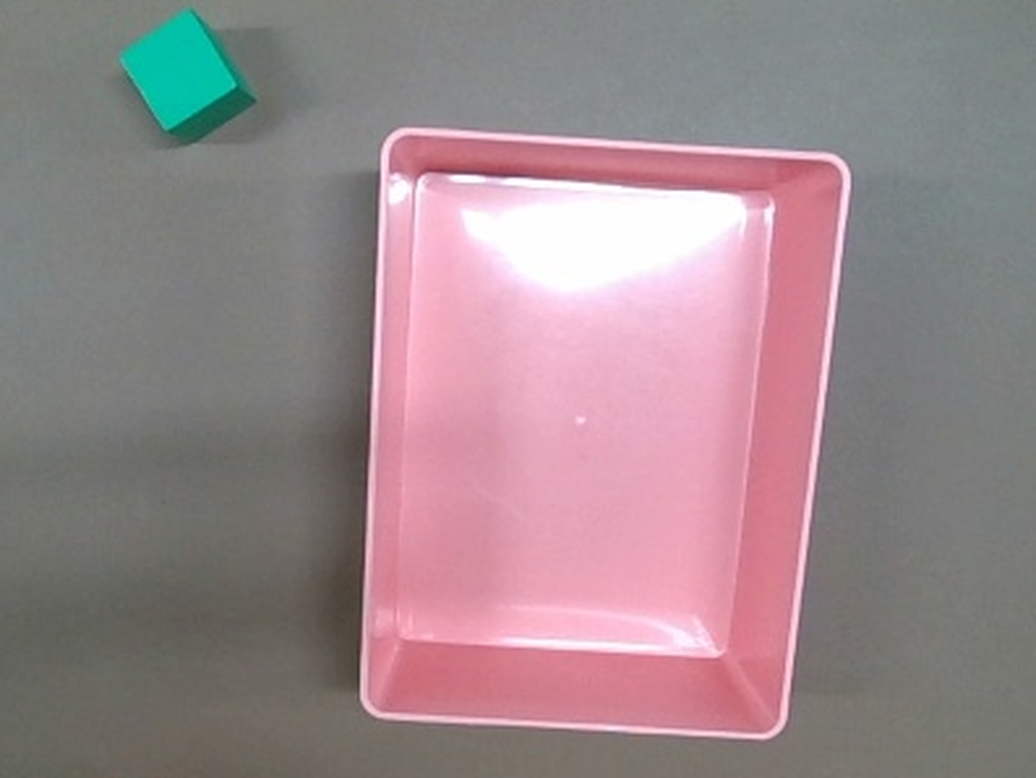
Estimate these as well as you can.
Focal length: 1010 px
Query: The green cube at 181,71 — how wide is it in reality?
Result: About 51 mm.
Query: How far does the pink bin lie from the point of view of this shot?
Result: The depth is 624 mm.
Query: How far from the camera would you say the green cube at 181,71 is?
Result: Close to 557 mm.
